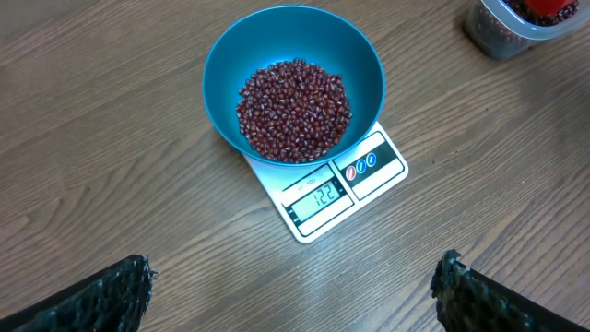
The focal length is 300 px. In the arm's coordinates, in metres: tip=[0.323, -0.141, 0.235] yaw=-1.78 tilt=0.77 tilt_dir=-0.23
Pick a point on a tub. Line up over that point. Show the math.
Tub: at (512, 22)
Where the gripper would land: (290, 267)
Error right in the picture ≈ 0.250 m
Error up in the picture ≈ 0.265 m
Picture right, in the arm's axes = (cos(yaw), sin(yaw)) = (cos(-1.78), sin(-1.78)) = (-0.208, -0.978)
Picture up, in the arm's axes = (-sin(yaw), cos(yaw)) = (0.978, -0.208)
Move = error right × picture right + error up × picture up = 0.250 × (-0.208, -0.978) + 0.265 × (0.978, -0.208) = (0.207, -0.300) m
Goal = tip + move = (0.323, -0.141) + (0.207, -0.300) = (0.530, -0.441) m
Distance to move = √(0.207² + (-0.300)²) = 0.364 m
Lined up before moving (within 0.02 m)? 0.364 ≥ 0.02, so no
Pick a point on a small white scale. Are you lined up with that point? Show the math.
Small white scale: at (343, 188)
Where the gripper would land: (290, 267)
Error right in the picture ≈ 0.059 m
Error up in the picture ≈ 0.083 m
Picture right, in the arm's axes = (cos(yaw), sin(yaw)) = (cos(-1.78), sin(-1.78)) = (-0.208, -0.978)
Picture up, in the arm's axes = (-sin(yaw), cos(yaw)) = (0.978, -0.208)
Move = error right × picture right + error up × picture up = 0.059 × (-0.208, -0.978) + 0.083 × (0.978, -0.208) = (0.069, -0.075) m
Goal = tip + move = (0.323, -0.141) + (0.069, -0.075) = (0.392, -0.216) m
Distance to move = √(0.069² + (-0.075)²) = 0.102 m
Lined up (within 0.02 m)? 0.102 ≥ 0.02, so no
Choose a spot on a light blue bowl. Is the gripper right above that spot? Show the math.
Light blue bowl: at (277, 39)
Where the gripper would land: (290, 267)
Error right in the picture ≈ -0.017 m
Error up in the picture ≈ 0.237 m
Picture right, in the arm's axes = (cos(yaw), sin(yaw)) = (cos(-1.78), sin(-1.78)) = (-0.208, -0.978)
Picture up, in the arm's axes = (-sin(yaw), cos(yaw)) = (0.978, -0.208)
Move = error right × picture right + error up × picture up = -0.017 × (-0.208, -0.978) + 0.237 × (0.978, -0.208) = (0.235, -0.033) m
Goal = tip + move = (0.323, -0.141) + (0.235, -0.033) = (0.558, -0.174) m
Distance to move = √(0.235² + (-0.033)²) = 0.237 m
Lined up (within 0.02 m)? 0.237 ≥ 0.02, so no
